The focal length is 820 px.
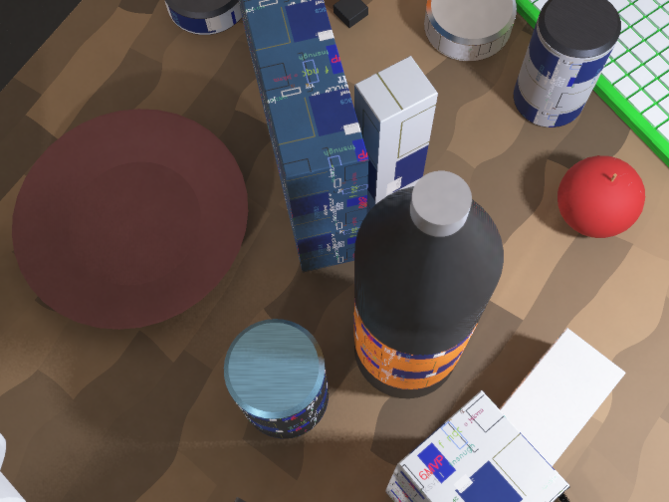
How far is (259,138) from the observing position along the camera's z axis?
2.574 ft

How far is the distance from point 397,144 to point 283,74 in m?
0.10

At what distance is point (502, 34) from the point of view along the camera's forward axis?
0.78m

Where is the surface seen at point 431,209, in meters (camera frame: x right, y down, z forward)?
(0.049, -0.021, 0.417)

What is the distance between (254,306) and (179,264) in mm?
79

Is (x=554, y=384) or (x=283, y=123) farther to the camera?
(x=554, y=384)

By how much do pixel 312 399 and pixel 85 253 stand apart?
0.925 ft

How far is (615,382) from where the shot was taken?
0.64 meters

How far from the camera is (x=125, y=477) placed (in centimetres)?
67.5

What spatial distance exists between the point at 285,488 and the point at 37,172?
0.37 metres

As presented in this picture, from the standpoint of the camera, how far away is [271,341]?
1.971 ft

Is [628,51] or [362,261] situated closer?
[362,261]

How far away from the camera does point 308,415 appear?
62.1cm

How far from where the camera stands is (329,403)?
2.276 ft

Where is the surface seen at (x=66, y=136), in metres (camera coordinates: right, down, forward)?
(-0.253, -0.108, 0.764)

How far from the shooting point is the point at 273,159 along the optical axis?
30.56 inches
